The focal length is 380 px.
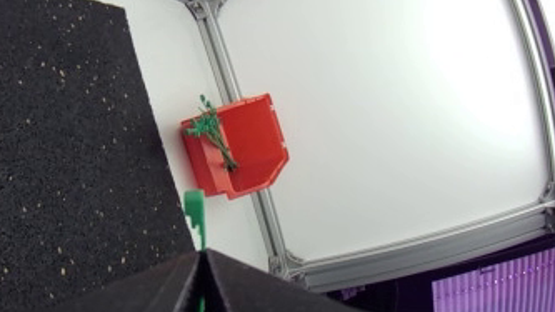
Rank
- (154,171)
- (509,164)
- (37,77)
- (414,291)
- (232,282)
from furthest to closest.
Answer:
(414,291)
(509,164)
(154,171)
(37,77)
(232,282)

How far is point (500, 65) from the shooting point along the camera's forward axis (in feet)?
2.517

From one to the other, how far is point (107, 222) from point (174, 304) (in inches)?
13.96

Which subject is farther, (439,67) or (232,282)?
(439,67)

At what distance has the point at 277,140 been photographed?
77.8 cm

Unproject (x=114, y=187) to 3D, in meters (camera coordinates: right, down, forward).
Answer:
(-0.181, 0.036, 0.393)

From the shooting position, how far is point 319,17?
831 mm

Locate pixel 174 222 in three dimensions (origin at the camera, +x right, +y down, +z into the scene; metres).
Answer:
(-0.142, 0.093, 0.505)

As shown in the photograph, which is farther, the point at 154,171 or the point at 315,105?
the point at 315,105

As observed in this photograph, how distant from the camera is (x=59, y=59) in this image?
34.9cm

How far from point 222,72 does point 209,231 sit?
1.312ft

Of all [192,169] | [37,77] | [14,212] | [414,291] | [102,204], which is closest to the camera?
[14,212]

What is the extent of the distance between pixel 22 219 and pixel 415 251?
811 millimetres

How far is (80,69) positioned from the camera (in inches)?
15.05

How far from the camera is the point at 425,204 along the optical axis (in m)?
0.855

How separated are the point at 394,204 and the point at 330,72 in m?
0.339

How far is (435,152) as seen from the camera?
2.734ft

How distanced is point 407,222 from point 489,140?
28.0cm

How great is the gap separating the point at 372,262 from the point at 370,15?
567mm

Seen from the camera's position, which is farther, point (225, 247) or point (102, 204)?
point (225, 247)

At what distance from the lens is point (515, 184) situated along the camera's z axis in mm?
803

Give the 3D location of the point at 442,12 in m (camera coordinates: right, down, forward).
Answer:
(0.395, -0.324, 0.775)

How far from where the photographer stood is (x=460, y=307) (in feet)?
8.346
